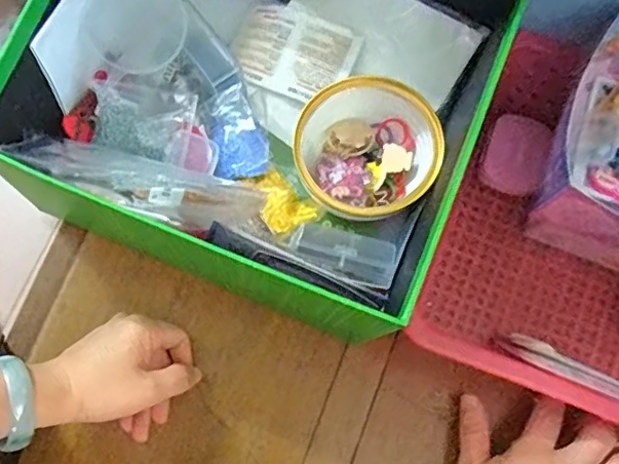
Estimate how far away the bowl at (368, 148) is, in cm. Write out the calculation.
Edge pixels: (291, 148), (445, 148)
Real size: about 10.7 cm
Apparent size = 445 - 291 = 154 px
Focal length: about 570 px
Depth = focal length * real size / apparent size = 570 * 10.7 / 154 = 39.6 cm
